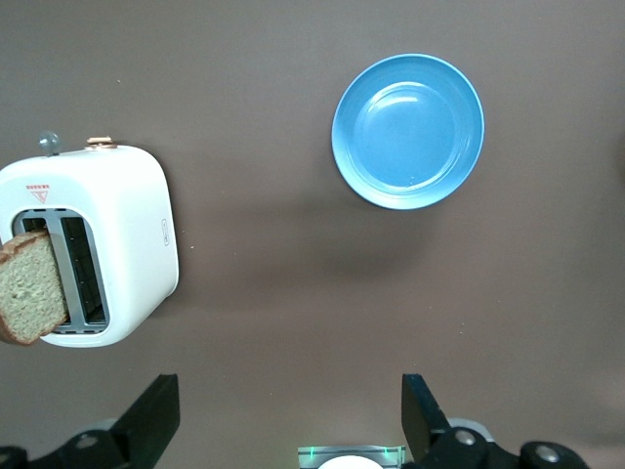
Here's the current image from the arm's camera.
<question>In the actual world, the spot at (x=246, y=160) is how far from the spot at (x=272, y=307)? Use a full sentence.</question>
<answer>Measured in 3D, the distance from the spot at (x=246, y=160) to the spot at (x=272, y=307) is 231 mm.</answer>
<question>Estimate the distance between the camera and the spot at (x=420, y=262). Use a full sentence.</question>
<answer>Looking through the camera, the spot at (x=420, y=262) is about 572 mm away.</answer>
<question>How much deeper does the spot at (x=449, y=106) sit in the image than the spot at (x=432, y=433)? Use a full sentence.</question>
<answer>The depth offset of the spot at (x=449, y=106) relative to the spot at (x=432, y=433) is 383 mm.</answer>
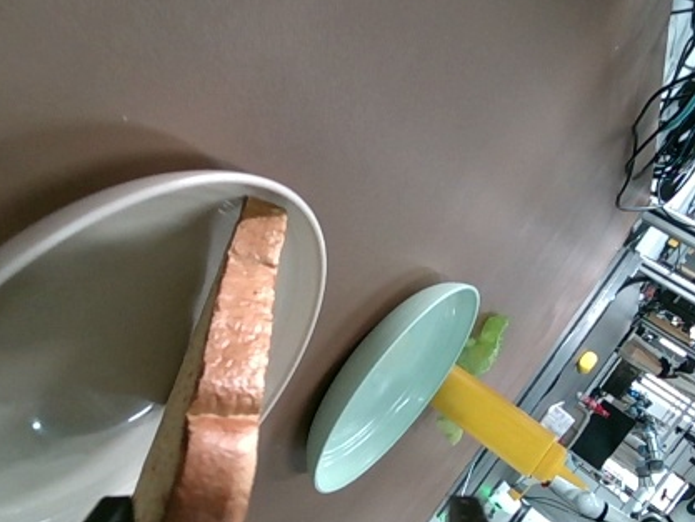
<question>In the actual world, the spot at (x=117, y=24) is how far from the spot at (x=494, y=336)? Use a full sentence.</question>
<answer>Measured in 3D, the distance from the spot at (x=117, y=24) to the spot at (x=494, y=336) is 604 mm.</answer>
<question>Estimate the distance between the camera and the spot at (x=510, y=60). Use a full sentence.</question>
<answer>Looking through the camera, the spot at (x=510, y=60) is about 387 mm away.</answer>
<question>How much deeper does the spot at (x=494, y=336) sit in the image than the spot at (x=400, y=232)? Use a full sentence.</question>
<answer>The depth offset of the spot at (x=494, y=336) relative to the spot at (x=400, y=232) is 315 mm.</answer>
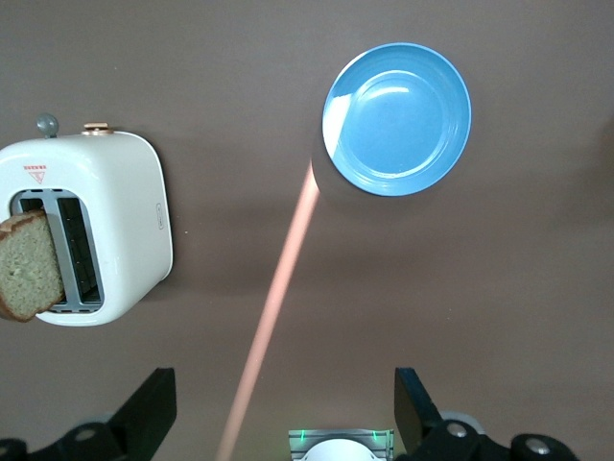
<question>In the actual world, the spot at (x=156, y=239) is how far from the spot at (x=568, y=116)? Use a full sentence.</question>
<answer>Measured in 3D, the distance from the spot at (x=156, y=239) to the spot at (x=568, y=116) is 597 mm.</answer>
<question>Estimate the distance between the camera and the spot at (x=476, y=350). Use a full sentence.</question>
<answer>Looking through the camera, the spot at (x=476, y=350) is about 626 mm away.</answer>
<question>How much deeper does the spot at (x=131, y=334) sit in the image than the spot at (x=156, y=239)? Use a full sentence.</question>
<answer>The depth offset of the spot at (x=131, y=334) relative to the spot at (x=156, y=239) is 121 mm.</answer>
